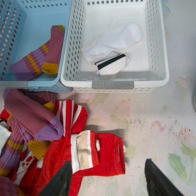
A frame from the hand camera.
gripper nearer the red sock at (100, 153) vs the white basket at (158, 51) ... red sock
